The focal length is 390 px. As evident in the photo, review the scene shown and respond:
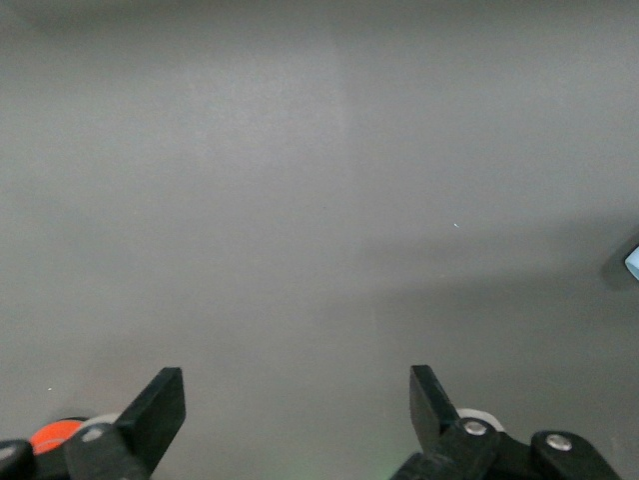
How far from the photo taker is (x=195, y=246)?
23.12 inches

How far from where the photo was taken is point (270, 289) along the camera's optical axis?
0.595 m

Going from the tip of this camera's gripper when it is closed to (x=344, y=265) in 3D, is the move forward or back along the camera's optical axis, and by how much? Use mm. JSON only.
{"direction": "forward", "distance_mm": 415}

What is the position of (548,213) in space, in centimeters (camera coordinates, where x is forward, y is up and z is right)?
(54.5, 4.4, 32.1)

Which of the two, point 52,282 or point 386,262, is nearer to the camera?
point 386,262

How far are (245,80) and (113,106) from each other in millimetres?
196

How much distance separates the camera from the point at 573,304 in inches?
22.47

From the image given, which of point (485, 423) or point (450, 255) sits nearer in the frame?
point (485, 423)

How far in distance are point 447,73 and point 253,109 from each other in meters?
0.269

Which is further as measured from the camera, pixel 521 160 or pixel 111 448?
pixel 521 160

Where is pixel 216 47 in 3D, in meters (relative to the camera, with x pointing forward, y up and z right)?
(0.526, 0.269, -0.146)

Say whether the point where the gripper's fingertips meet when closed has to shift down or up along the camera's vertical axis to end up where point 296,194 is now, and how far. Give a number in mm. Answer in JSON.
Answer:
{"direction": "up", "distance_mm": 134}

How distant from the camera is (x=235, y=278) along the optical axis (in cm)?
59.4

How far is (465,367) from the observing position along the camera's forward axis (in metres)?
0.602

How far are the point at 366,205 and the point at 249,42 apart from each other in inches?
10.82

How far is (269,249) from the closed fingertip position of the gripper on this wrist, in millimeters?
426

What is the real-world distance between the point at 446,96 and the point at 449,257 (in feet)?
0.737

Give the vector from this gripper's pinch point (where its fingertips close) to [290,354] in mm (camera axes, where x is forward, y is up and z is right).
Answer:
(452, -113, -42)

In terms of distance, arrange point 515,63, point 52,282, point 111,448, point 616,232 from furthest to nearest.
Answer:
point 52,282 > point 616,232 > point 515,63 > point 111,448

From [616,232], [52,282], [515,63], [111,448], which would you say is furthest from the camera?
[52,282]

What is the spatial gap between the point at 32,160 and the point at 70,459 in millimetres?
632

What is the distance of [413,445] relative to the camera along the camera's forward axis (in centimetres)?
63.8

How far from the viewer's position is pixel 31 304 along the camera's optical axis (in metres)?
0.626

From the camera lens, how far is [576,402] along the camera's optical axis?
603 millimetres

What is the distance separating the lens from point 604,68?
0.502 metres

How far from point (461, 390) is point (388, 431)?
0.137 meters

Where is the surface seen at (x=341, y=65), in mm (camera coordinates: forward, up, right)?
(521, 241, 26)
